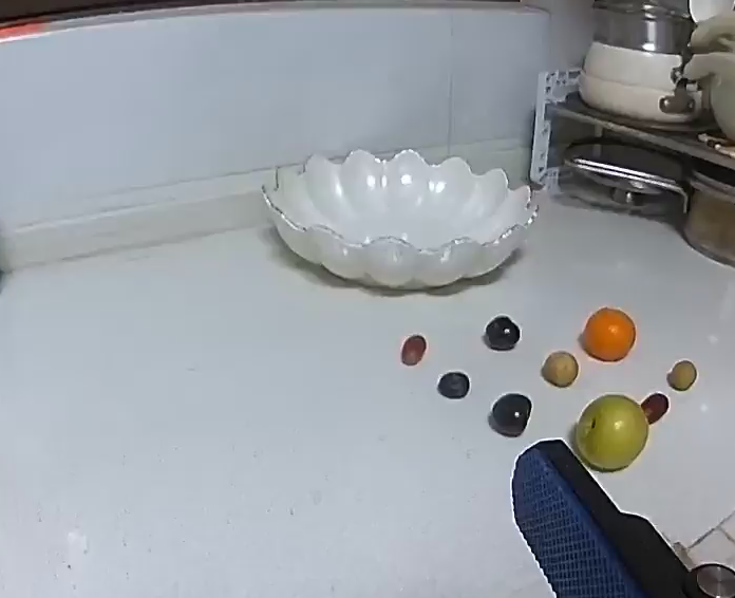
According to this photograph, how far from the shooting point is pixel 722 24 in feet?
2.06

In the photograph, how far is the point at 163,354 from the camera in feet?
1.65

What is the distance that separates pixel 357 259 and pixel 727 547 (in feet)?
1.25

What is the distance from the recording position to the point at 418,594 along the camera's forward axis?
31.6 centimetres

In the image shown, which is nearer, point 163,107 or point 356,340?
point 356,340

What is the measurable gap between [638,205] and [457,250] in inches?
17.31

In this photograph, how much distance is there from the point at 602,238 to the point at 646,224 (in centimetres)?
10.2

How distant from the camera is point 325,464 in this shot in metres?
0.40

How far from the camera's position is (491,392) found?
48.0 centimetres

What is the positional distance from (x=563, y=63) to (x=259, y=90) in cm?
48.8

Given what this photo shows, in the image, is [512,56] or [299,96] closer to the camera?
[299,96]

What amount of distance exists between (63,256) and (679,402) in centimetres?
61.7

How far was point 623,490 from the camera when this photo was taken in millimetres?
384

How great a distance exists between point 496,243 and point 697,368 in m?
0.21

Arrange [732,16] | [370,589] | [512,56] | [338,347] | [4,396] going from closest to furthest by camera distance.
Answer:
[370,589] < [4,396] < [338,347] < [732,16] < [512,56]

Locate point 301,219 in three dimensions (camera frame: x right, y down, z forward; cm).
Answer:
(-7.2, -8.7, 70.6)

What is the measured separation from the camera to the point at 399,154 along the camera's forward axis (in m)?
0.79

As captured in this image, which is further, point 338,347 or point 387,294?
point 387,294

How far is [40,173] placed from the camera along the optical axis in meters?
0.61

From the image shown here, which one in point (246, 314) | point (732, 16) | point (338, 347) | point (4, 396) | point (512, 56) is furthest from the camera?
point (512, 56)

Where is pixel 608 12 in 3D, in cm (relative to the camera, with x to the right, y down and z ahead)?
(32.3, -35.3, 73.3)

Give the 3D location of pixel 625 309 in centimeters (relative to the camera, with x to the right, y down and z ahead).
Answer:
(25.4, 1.2, 60.2)

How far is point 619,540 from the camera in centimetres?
8.5
